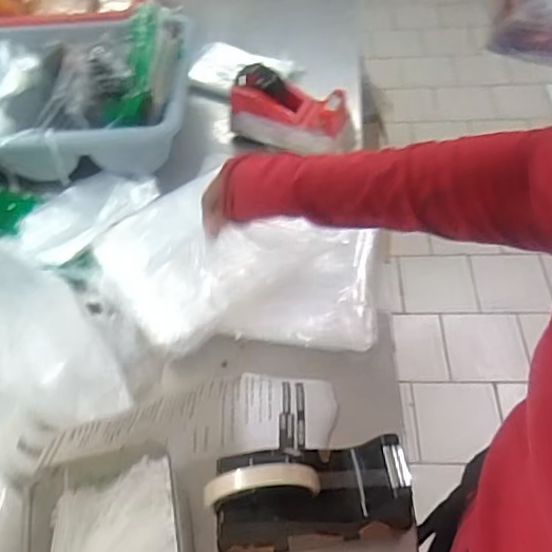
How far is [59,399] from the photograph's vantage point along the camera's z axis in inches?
20.34

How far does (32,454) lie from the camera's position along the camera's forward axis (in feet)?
1.525

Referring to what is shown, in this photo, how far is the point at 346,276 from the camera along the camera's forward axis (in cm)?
65.6

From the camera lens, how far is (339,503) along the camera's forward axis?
0.471 meters

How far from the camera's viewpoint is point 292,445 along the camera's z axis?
547mm

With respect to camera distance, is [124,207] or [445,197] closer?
[445,197]

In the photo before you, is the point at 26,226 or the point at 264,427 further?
the point at 26,226

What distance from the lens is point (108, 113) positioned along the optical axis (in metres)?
0.762

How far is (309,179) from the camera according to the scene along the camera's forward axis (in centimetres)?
54.9

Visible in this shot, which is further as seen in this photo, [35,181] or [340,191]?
[35,181]

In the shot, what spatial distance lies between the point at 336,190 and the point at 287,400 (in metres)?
0.202

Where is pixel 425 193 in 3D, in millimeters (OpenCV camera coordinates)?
(123, -68, 484)

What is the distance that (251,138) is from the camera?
2.723 ft

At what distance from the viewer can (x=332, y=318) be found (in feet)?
2.022

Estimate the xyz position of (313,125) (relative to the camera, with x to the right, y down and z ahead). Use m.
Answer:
(0.049, -0.195, 0.755)

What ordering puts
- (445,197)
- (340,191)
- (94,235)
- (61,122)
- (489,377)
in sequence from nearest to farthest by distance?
(445,197) < (340,191) < (94,235) < (61,122) < (489,377)

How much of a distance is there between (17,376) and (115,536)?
149 mm

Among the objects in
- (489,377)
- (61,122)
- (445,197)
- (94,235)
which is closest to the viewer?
(445,197)

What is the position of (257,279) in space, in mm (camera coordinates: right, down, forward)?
(-20, 2, 638)

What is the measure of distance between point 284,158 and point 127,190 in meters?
0.273

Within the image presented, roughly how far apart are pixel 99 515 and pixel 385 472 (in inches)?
9.25

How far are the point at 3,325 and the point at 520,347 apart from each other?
138.3 cm

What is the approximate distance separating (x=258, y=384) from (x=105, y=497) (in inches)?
6.45
